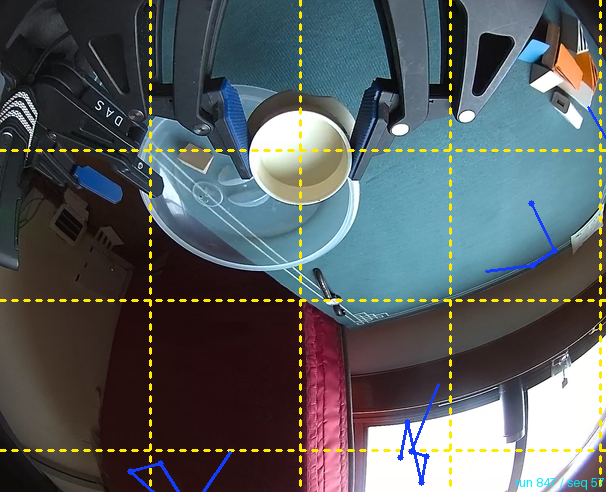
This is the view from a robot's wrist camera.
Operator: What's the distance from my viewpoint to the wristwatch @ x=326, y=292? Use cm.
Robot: about 37.6 cm
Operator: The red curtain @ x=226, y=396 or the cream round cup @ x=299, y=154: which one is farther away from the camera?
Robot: the red curtain
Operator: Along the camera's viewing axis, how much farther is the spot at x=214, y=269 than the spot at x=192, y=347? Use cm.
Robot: about 12.7 cm
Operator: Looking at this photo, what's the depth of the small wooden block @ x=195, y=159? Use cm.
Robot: about 19.2 cm
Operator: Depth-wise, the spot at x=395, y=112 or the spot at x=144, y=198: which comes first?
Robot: the spot at x=395, y=112
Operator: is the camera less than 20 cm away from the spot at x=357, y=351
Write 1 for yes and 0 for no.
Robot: 0
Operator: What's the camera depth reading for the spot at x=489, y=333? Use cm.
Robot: about 38.5 cm
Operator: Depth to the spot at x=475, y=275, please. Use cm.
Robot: about 36.4 cm
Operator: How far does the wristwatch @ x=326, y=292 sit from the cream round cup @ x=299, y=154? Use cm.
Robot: about 30.1 cm
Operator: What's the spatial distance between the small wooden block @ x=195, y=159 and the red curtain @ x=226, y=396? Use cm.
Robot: about 46.4 cm
